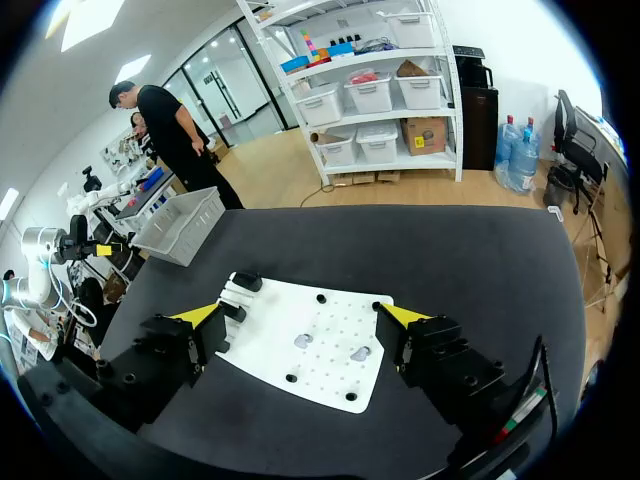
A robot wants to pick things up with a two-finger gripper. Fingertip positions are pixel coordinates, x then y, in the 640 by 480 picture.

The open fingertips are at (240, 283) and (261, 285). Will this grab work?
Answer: No

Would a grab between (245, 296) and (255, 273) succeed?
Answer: Yes

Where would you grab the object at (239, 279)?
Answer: [[247, 302], [256, 268]]

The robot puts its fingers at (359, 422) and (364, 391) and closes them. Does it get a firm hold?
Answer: No

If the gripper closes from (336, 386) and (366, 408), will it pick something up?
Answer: Yes

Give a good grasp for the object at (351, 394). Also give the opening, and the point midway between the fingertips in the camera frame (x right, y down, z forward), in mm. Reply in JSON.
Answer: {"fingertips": [[344, 407], [359, 385]], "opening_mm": 33, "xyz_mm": [51, 187, 184]}

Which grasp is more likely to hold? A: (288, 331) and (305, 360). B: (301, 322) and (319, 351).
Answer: B

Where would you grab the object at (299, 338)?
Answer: [[300, 326], [309, 354]]

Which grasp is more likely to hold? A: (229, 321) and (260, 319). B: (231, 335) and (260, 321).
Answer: A

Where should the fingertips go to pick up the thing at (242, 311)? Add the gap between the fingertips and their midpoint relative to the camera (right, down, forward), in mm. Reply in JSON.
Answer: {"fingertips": [[234, 327], [256, 309]], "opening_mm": 49, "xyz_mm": [-98, 135, 304]}

